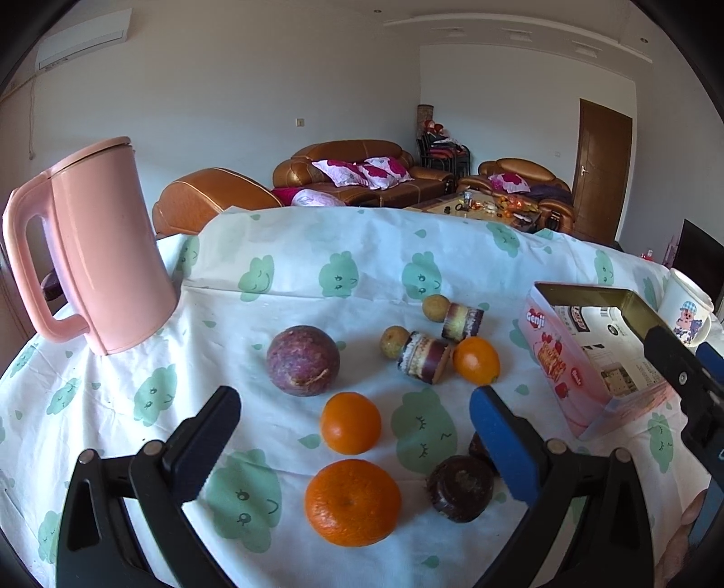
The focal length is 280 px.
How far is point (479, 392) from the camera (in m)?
0.10
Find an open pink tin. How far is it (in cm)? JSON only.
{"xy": [550, 358], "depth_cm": 18.9}
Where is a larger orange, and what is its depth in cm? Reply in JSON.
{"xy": [352, 502], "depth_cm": 10.1}
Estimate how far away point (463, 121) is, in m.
3.32
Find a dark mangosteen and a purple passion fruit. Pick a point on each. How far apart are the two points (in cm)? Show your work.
Dark mangosteen: pixel (459, 489), depth ≈ 11.1 cm
Purple passion fruit: pixel (302, 361), depth ≈ 16.7 cm
Difference across the image ≈ 10.3 cm
Depth difference = 16.7 - 11.1 = 5.6 cm
Distance = √(difference across the image² + depth difference²) = √(10.3² + 5.6²) = 11.7 cm
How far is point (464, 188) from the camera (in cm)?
305.6
